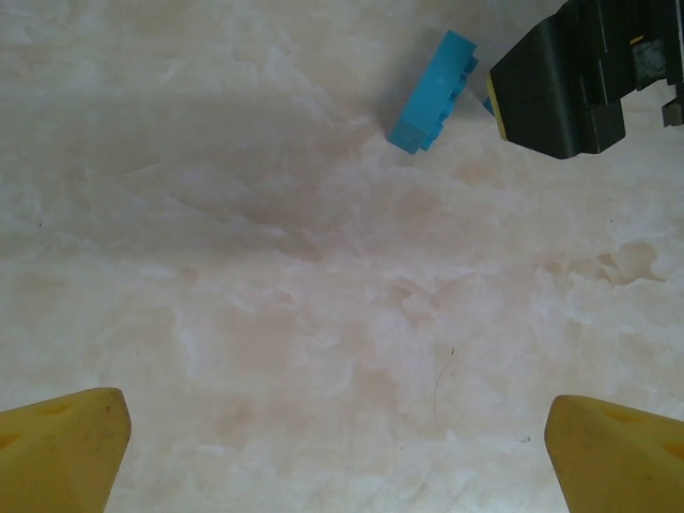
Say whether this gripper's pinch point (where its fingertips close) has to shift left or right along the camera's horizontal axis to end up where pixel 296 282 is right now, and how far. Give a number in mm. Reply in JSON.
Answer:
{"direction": "left", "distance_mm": 23}

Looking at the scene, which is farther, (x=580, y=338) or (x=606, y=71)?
(x=580, y=338)

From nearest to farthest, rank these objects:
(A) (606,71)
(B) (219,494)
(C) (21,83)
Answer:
(A) (606,71)
(B) (219,494)
(C) (21,83)

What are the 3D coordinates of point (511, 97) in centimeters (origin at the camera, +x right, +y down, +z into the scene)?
(8.5, -7.8, 20.2)

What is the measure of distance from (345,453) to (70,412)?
0.590ft

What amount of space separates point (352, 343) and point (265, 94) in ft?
0.520

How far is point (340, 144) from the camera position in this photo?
25.6 cm

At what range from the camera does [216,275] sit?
23.8 centimetres

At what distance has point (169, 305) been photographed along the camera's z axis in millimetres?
234

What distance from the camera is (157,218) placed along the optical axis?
24.0 cm

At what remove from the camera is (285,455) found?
0.745ft

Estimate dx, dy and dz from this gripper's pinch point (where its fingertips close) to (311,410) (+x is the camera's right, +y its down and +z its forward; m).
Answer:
(-0.014, 0.049, 0.138)

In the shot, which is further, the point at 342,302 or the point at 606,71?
the point at 342,302

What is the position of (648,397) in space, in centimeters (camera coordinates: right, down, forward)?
(18.8, 8.2, 24.9)

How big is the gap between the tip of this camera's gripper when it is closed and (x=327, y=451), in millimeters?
153

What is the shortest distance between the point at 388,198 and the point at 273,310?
3.75 inches

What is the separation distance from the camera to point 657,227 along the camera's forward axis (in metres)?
0.266

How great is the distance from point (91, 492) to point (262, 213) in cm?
18.0

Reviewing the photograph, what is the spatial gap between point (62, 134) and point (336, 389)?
0.710 ft

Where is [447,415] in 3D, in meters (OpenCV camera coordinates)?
(0.064, 0.088, 0.238)

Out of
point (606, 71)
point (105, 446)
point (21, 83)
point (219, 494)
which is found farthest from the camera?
point (21, 83)

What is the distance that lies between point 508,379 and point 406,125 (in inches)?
6.19

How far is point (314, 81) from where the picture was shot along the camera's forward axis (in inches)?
10.26

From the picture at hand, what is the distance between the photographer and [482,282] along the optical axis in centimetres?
25.1

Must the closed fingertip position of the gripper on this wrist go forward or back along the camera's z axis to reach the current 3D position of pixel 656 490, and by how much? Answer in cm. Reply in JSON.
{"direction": "back", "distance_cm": 3.0}

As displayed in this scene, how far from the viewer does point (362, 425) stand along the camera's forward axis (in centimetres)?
23.3
